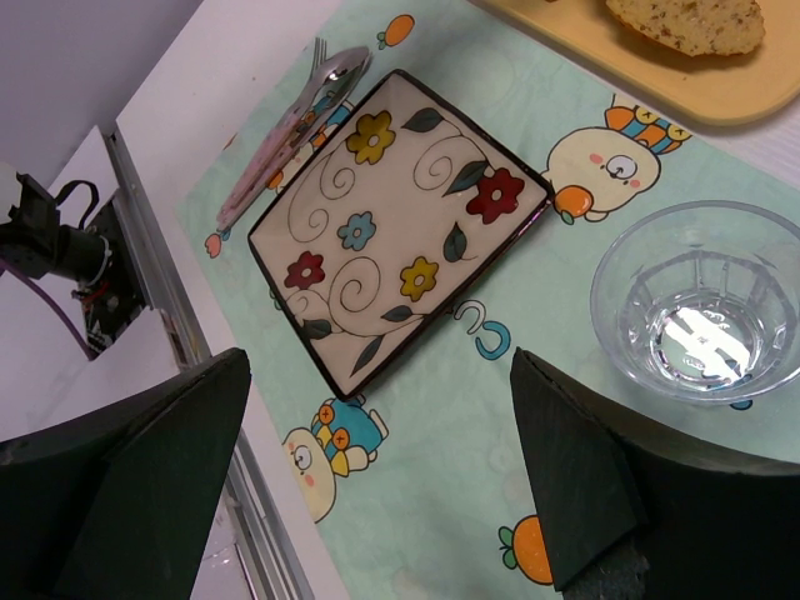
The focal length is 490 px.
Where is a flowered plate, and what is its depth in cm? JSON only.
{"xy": [409, 200], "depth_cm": 38.7}
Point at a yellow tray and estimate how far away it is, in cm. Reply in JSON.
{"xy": [734, 90], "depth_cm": 28.9}
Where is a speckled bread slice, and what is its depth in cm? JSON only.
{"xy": [726, 28], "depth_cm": 28.3}
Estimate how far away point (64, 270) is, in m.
0.572
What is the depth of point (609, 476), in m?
0.086
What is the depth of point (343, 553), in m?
0.341
